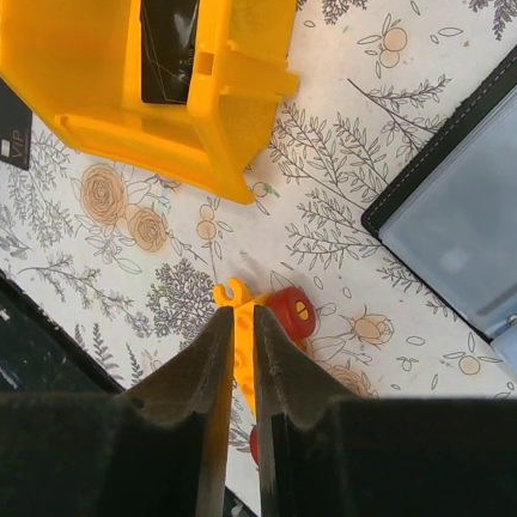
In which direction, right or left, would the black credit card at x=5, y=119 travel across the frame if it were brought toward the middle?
Right.
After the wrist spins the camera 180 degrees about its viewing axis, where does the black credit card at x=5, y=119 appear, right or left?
Right.
